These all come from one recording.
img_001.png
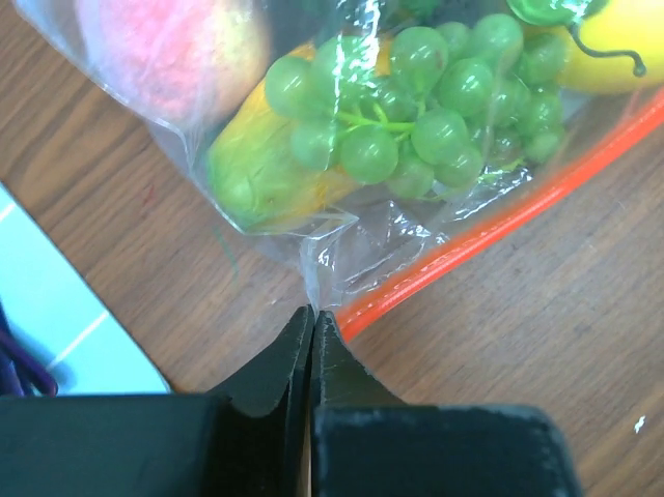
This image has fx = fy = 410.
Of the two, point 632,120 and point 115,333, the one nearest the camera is point 632,120.
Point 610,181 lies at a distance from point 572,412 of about 11.8 cm.
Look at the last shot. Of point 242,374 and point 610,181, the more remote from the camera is point 610,181.
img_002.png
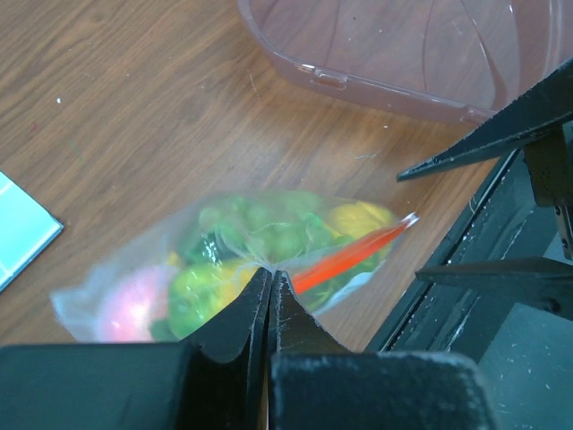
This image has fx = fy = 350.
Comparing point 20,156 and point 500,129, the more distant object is point 20,156.
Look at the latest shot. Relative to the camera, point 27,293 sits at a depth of 39.0 cm.
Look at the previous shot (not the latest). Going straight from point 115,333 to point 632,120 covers 28.0 cm.
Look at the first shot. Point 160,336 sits 22.3 cm from the camera.
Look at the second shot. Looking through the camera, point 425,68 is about 51.6 cm away.
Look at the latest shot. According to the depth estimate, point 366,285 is 45.5 cm from the camera.
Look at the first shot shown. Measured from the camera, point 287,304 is 21.6 cm away.
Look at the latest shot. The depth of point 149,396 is 3.1 cm.
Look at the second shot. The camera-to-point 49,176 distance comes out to 41.2 cm.
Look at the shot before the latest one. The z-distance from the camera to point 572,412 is 20.2 cm.
